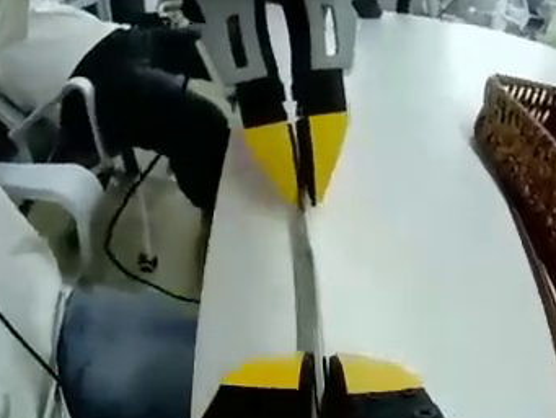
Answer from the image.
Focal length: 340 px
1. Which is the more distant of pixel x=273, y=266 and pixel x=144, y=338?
pixel x=144, y=338
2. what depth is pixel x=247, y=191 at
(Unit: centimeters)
20.3 centimeters
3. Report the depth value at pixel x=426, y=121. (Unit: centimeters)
26.6 centimeters
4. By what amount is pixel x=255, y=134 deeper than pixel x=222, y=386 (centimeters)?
7.6 centimeters
